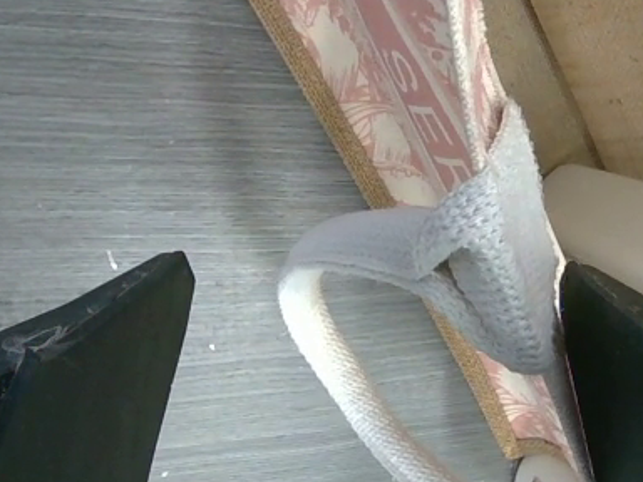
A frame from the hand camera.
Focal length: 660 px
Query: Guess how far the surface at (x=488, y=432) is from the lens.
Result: Approximately 40.3 cm
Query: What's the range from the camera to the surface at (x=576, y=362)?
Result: Approximately 13.5 cm
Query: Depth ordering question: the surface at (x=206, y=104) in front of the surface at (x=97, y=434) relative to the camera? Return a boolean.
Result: False
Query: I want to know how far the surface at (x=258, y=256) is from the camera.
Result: Approximately 33.9 cm
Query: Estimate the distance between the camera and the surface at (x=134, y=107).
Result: Approximately 30.7 cm
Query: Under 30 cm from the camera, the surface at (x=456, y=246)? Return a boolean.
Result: True
